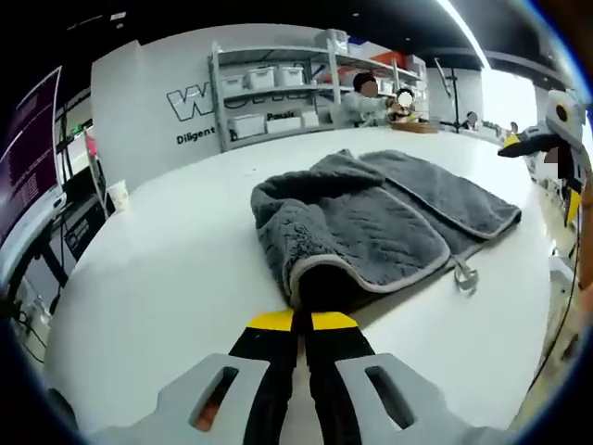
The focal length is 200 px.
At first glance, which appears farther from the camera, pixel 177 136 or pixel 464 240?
pixel 177 136

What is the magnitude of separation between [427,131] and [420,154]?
0.826 meters

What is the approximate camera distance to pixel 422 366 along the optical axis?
0.076 meters

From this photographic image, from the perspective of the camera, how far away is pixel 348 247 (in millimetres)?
165

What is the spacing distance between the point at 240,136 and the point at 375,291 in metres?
2.363

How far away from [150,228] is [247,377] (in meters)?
0.347

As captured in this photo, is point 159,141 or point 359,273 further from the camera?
point 159,141

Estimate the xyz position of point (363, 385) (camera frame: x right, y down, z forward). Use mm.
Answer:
(20, 52, 44)

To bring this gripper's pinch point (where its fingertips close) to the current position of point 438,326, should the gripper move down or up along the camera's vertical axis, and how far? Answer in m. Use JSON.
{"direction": "down", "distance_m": 0.020}

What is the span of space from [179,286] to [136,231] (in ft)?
0.766

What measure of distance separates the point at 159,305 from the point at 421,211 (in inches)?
11.56

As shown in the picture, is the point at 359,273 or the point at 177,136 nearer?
the point at 359,273

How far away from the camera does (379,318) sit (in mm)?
114

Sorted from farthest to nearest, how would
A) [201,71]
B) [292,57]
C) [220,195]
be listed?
[292,57], [201,71], [220,195]

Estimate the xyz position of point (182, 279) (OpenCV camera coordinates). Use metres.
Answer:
(-0.120, 0.058, 0.167)

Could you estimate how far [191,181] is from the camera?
0.521 meters

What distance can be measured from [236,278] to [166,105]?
8.820 feet

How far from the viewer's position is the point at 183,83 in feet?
5.581

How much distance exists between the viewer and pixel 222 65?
5.700ft

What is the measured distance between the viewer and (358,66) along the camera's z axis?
247.9 cm

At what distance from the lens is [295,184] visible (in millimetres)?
228

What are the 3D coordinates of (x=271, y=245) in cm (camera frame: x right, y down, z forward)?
(-2.4, 1.9, 16.5)

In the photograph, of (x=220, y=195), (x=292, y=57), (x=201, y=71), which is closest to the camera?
(x=220, y=195)

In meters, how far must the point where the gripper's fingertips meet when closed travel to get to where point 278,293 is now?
0.027

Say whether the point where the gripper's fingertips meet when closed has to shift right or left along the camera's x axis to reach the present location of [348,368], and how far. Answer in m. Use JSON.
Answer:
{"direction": "right", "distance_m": 0.019}

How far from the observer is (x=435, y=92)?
127.56 inches

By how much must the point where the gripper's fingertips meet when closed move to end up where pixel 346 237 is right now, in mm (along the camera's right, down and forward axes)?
(44, -37, 52)
